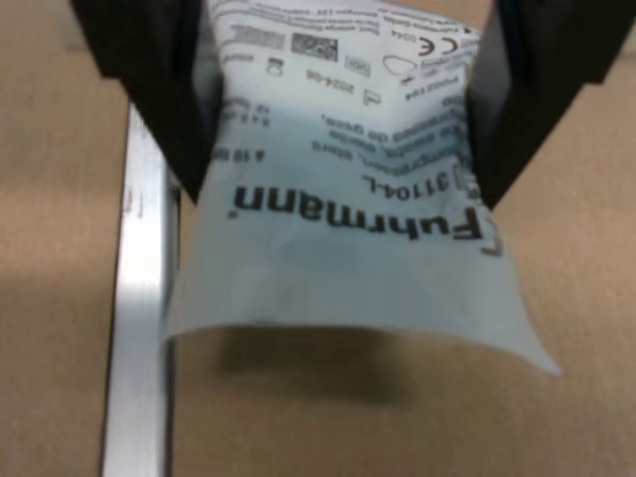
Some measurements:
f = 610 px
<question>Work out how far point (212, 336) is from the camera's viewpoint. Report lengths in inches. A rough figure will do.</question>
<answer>Maybe 5 in.</answer>
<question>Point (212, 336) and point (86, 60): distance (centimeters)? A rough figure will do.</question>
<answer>My estimate is 9 cm.</answer>
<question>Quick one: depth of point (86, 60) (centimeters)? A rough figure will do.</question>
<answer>It's roughly 17 cm from the lens.</answer>
